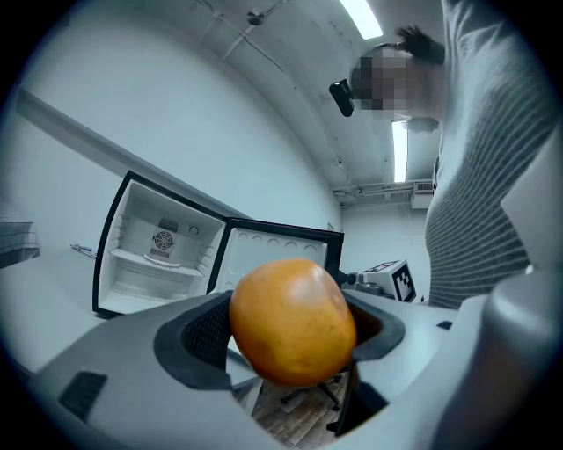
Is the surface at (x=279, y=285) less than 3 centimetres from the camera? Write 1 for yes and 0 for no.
0
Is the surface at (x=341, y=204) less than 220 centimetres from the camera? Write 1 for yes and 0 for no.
0
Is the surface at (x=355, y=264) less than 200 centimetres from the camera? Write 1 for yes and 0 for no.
0
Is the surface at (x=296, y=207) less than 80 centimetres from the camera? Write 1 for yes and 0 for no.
0
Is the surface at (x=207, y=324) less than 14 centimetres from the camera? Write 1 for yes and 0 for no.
1
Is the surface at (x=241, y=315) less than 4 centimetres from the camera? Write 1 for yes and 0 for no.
0
